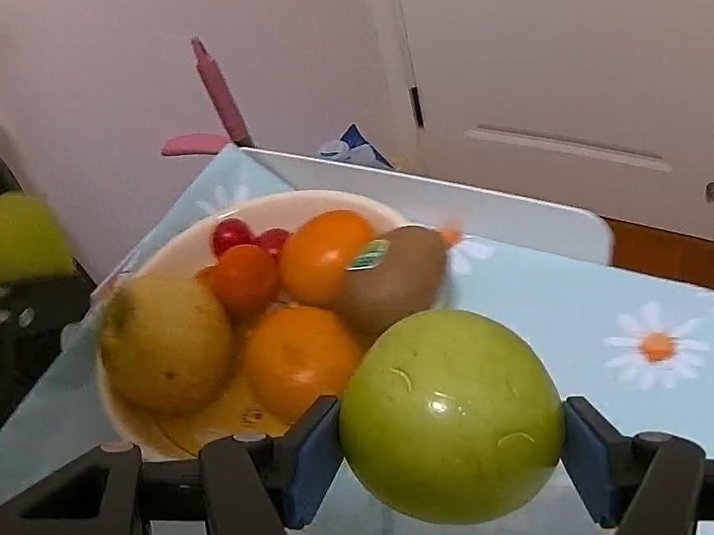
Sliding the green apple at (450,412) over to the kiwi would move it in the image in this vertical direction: up.
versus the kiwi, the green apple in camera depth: closer
